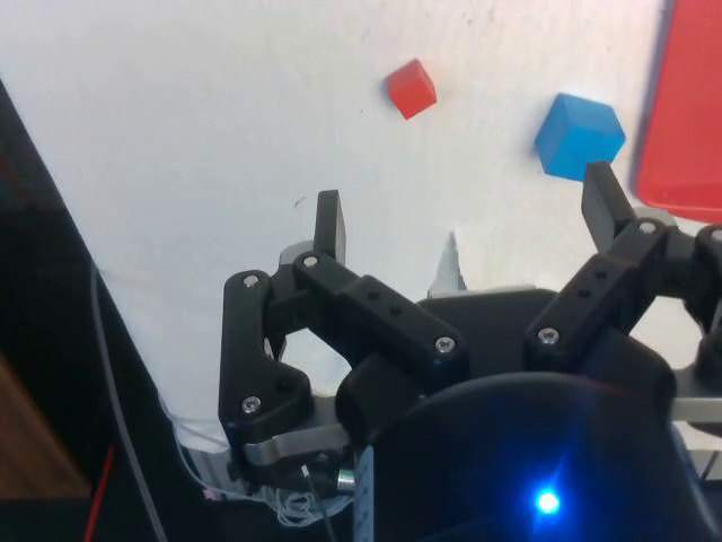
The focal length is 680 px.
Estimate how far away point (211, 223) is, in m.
0.681
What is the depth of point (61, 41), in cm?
55.2
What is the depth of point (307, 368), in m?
0.839
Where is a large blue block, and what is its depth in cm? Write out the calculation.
Position in the image: (579, 136)
Edge pixels: (538, 129), (619, 150)
Apparent size = √((619 - 538)² + (150 - 129)²) = 84 px
True size ≈ 7.3 cm
Distance from the camera = focal length × true size / apparent size = 680 × 7.3 / 84 = 59.1 cm
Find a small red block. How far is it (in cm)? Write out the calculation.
Position in the image: (411, 86)
Edge pixels: (397, 68), (423, 110)
Apparent size = √((423 - 397)² + (110 - 68)²) = 49 px
True size ≈ 4.0 cm
Distance from the camera = focal length × true size / apparent size = 680 × 4.0 / 49 = 55.5 cm
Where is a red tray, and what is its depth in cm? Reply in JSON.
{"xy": [686, 112], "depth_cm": 58.5}
